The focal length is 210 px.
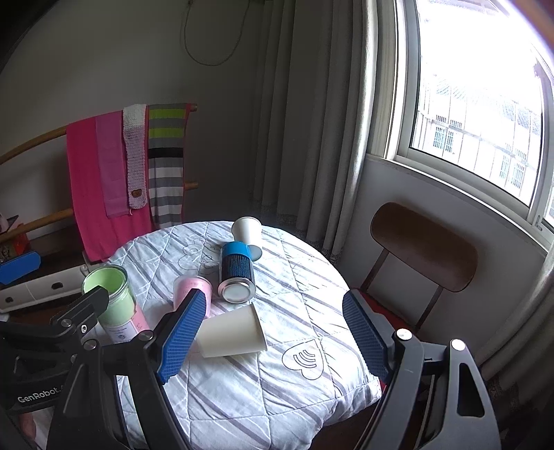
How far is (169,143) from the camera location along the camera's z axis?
960mm

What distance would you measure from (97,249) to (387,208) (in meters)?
1.437

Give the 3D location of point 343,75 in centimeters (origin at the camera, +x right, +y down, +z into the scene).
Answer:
(28.3, -64.7, 64.1)

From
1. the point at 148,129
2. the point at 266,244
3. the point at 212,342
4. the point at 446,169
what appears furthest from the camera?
the point at 148,129

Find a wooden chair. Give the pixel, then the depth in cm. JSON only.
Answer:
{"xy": [422, 249], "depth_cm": 59.7}

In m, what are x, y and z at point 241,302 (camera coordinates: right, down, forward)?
(-0.055, 0.112, 0.353)

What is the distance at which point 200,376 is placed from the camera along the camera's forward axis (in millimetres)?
227

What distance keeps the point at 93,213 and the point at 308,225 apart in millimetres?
1153

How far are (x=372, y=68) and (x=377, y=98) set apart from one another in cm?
13.6

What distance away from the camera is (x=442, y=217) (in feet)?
1.884

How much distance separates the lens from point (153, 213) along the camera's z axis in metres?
1.057

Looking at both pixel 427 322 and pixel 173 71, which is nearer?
pixel 427 322

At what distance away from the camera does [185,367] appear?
9.27 inches

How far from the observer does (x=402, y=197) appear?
2.307 ft

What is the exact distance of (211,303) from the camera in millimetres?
345

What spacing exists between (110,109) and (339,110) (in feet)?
4.343

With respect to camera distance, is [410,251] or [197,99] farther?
[197,99]

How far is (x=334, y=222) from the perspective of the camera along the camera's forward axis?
918 mm
